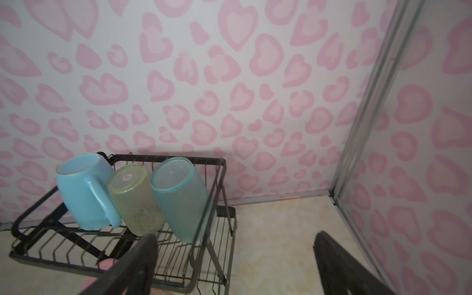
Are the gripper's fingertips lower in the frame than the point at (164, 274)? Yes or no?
No.
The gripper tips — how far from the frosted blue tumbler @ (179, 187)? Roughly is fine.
13 cm away.
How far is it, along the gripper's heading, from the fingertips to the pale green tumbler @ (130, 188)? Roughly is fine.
13 cm forward.
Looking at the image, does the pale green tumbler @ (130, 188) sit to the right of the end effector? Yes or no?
No
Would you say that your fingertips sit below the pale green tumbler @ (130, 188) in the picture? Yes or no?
Yes.
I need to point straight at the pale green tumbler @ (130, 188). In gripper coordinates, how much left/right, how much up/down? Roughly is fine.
Move 15 cm left and 7 cm down.
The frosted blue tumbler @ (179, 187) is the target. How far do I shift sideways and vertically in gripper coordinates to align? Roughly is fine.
You'd move 7 cm left and 5 cm down.
